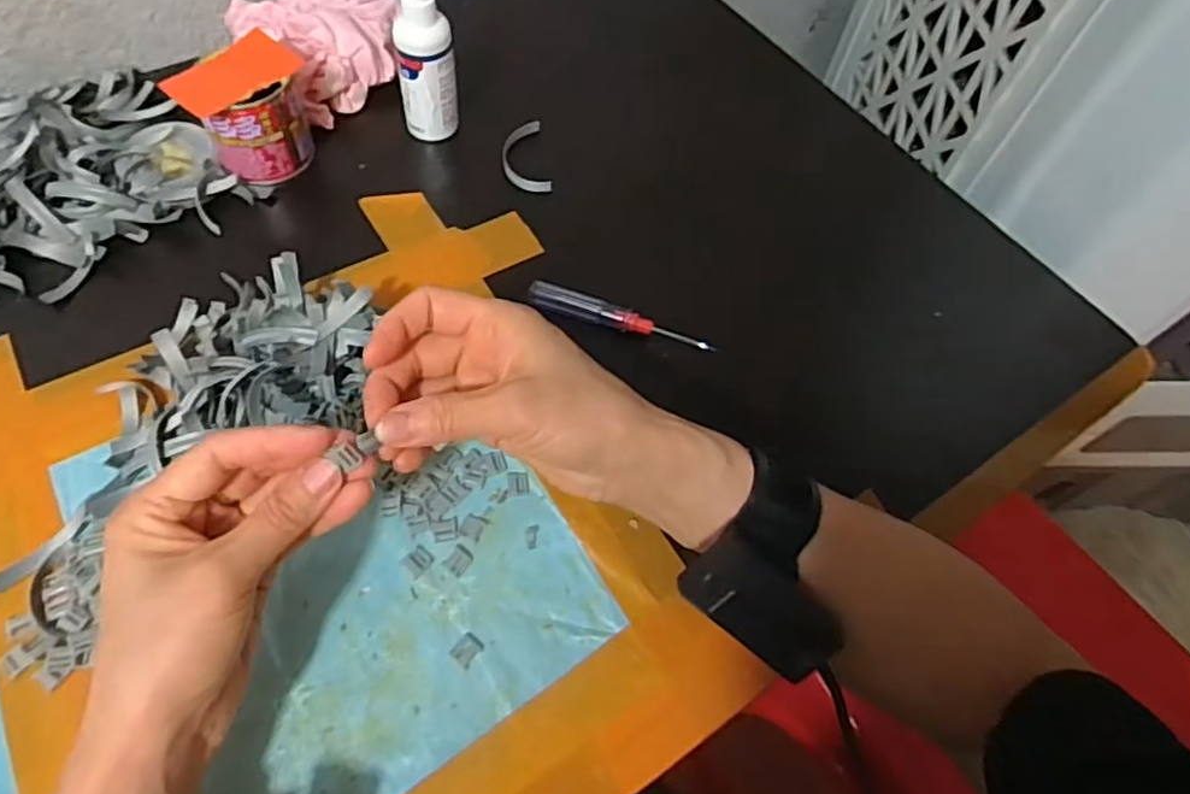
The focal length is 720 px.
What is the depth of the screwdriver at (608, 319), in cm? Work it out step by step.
Edge pixels: (527, 293), (713, 346)
Physical span across the view ~ 12.4 cm
Apparent span = sqrt((713 - 527)**2 + (346 - 293)**2) = 193 px
Depth = focal length * physical span / apparent span = 720 * 12.4 / 193 = 46.3 cm
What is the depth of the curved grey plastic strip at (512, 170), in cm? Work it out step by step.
Edge pixels: (526, 122), (540, 195)
Physical span across the view ~ 5.7 cm
Apparent span = sqrt((540 - 526)**2 + (195 - 122)**2) = 74 px
Depth = focal length * physical span / apparent span = 720 * 5.7 / 74 = 55.5 cm
